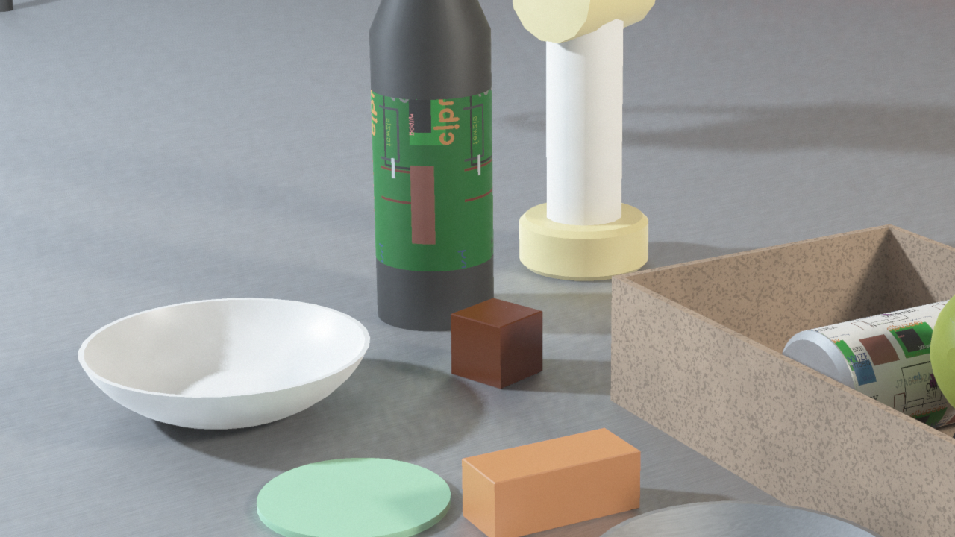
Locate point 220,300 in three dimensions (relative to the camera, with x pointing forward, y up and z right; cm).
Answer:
(118.3, -1.9, -15.6)

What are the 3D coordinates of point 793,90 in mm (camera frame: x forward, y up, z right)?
(1882, 172, 306)

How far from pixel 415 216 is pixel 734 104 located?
2.266 ft

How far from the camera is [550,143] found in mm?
1329

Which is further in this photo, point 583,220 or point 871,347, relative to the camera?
point 583,220

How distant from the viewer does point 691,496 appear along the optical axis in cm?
99.0

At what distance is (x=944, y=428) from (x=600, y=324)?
0.256 metres

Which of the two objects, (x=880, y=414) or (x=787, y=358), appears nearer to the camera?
(x=880, y=414)

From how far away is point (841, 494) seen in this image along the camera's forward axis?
0.936 metres

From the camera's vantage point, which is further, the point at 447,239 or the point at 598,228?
the point at 598,228

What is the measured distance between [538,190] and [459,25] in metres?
0.381

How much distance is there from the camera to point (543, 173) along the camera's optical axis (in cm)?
159.9

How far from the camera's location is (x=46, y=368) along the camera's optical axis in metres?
1.179

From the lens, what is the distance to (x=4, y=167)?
64.57 inches

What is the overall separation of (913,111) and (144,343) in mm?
896

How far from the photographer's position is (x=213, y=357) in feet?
3.824

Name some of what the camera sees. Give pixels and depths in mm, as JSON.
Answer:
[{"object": "block", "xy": [497, 342], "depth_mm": 1127}, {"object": "coaster", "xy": [354, 499], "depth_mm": 982}]

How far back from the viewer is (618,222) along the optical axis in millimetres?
1336
